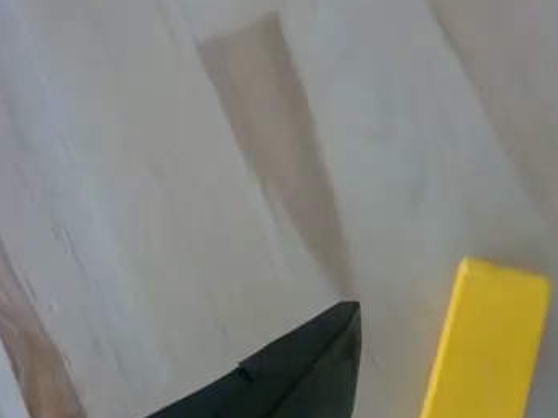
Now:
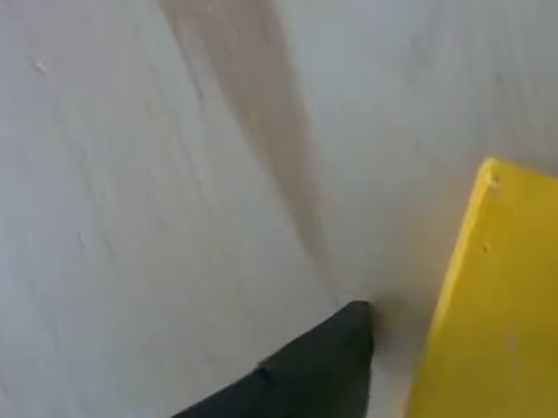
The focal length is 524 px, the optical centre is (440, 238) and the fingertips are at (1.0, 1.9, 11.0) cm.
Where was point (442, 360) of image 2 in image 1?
[444, 382]
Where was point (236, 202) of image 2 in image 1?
[304, 290]
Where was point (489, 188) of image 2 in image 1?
[466, 275]
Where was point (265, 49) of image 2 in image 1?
[319, 194]
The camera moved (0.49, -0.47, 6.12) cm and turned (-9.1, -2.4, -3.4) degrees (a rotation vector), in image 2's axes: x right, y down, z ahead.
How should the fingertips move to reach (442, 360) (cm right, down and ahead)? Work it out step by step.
Same point in image 1: (444, 382)
Lens distortion: small
With the camera's turn undone = (444, 382) rotated by (9.1, 2.4, 3.4) degrees = (460, 296)
Disparity in y = 296 - 360 = -64 px
Pixels from centre = 296 - 238 = 58 px
Depth = (focal length × move down - pixels from centre × move ahead) / disparity = (524 × (-0.47) - 58 × 6.12) / (-64) = (-246.28 - 354.96) / (-64) = -601.24 / (-64) = 9.4 cm
Right of the camera = (x - centre x) × depth / focal length = (442 - 440) × 9.4 / 524 = 0.0 cm
Down from the camera = (y - centre y) × depth / focal length = (360 - 238) × 9.4 / 524 = 2.2 cm
Offset = (right, down, depth) - fingertips = (0.0, 2.2, 9.4) - (1.0, 1.9, 11.0) = (-1.0, 0.3, -1.6) cm
Would closing now pinch that exact spot? yes
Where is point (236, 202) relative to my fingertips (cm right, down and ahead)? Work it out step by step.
Same point in image 1: (304, 290)
Lens distortion: small
With the camera's turn undone = (304, 290) rotated by (9.1, 2.4, 3.4) degrees = (327, 199)
Disparity in x = 327 - 236 = 91 px
Pixels from centre = 327 - 440 = -113 px
Depth = (focal length × move right - pixels from centre × move ahead) / disparity = (524 × 0.49 - (-113) × 6.12) / 91 = (256.76 - (-691.56)) / 91 = 948.32 / 91 = 10.4 cm
Right of the camera = (x - centre x) × depth / focal length = (236 - 440) × 10.4 / 524 = -4.0 cm
Down from the camera = (y - centre y) × depth / focal length = (202 - 238) × 10.4 / 524 = -0.7 cm
Offset = (right, down, depth) - fingertips = (-4.0, -0.7, 10.4) - (1.0, 1.9, 11.0) = (-5.0, -2.6, -0.6) cm
Would closing now pinch that exact spot? no
